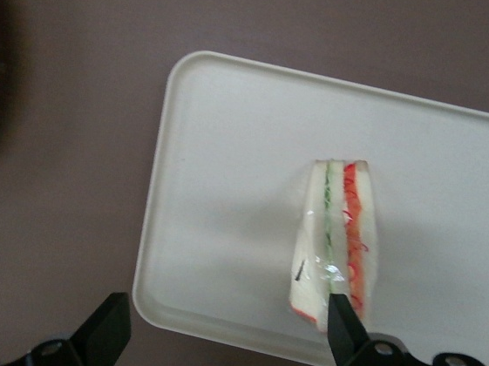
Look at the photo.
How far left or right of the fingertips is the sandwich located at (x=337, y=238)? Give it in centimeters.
That's 7.5 centimeters right.
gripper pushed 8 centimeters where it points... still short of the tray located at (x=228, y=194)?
yes
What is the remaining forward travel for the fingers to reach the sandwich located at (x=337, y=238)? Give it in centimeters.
About 9.9 centimeters.
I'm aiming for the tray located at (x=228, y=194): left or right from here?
I'd say left.
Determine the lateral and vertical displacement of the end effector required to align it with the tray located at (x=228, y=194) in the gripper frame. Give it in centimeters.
Shift 1.3 centimeters left and 2.2 centimeters up.
